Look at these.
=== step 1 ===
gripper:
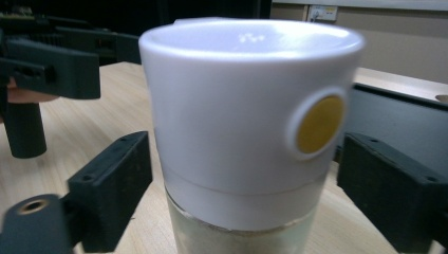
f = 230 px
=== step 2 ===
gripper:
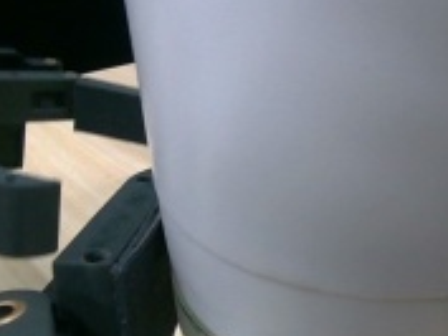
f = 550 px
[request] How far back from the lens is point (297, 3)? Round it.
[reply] 0.05 m
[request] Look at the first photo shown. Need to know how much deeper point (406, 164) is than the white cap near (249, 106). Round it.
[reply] 0.02 m
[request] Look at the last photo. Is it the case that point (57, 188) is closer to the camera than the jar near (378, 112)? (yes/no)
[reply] No
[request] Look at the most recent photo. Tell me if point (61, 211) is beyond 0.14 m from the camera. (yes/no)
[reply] Yes
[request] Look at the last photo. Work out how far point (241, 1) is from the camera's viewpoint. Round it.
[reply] 0.05 m
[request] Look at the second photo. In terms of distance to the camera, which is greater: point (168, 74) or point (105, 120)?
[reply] Point (105, 120)
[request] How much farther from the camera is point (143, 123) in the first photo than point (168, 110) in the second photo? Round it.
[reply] 0.20 m
